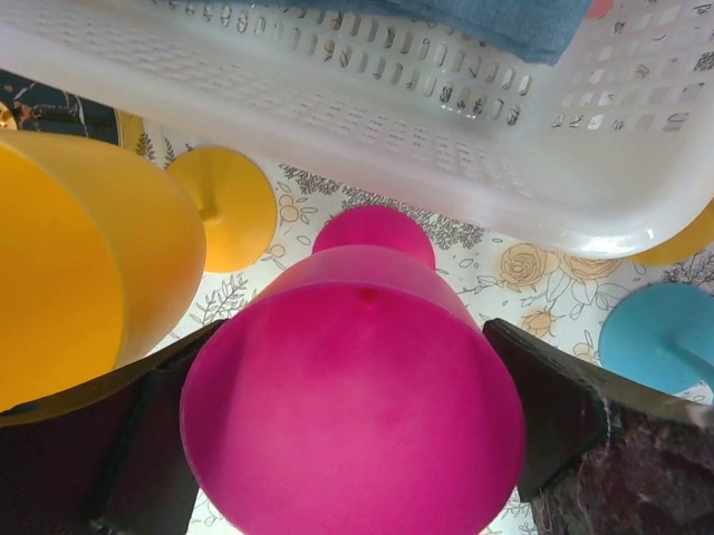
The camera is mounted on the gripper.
> Robot self-check: advance 20cm in gripper direction; still short of the white plastic basket @ 369,100? Answer yes or no.
No
> side-to-side offset of the white plastic basket @ 369,100 from fingertips
Report lengths in centimetres. Digits only. Count right as positive.
0.5
